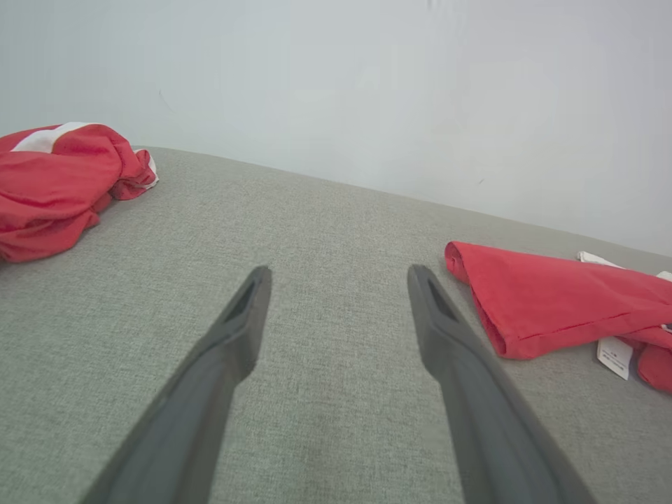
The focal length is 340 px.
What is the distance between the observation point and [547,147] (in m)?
0.602

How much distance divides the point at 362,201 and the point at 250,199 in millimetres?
132

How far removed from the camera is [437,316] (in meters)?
0.086

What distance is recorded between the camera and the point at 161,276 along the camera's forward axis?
0.243 metres

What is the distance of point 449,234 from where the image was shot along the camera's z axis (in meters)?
0.374

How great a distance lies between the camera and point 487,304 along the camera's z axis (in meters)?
0.261

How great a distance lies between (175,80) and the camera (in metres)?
0.579

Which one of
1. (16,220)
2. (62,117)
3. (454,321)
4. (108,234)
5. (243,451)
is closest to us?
(454,321)

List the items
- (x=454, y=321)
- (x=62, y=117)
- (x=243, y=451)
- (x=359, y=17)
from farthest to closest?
(x=62, y=117), (x=359, y=17), (x=243, y=451), (x=454, y=321)

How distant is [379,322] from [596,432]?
153mm

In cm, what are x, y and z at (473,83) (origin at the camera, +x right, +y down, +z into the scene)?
(22.5, -27.5, 56.1)

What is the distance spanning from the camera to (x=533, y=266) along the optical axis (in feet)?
0.910

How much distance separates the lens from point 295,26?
21.07 inches

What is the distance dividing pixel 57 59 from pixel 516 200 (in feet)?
2.810

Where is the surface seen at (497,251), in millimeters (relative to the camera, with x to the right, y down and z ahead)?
(139, 0, 293)

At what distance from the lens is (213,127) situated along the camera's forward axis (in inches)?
24.20

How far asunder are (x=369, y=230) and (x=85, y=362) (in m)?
0.253

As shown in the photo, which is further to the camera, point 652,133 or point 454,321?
point 652,133

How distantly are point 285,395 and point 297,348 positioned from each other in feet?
0.103

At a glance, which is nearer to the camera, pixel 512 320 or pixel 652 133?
pixel 512 320

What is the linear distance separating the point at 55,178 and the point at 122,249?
85mm

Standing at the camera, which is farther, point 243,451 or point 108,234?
point 108,234

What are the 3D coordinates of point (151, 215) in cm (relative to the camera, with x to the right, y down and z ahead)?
(-16.6, -3.3, 30.7)
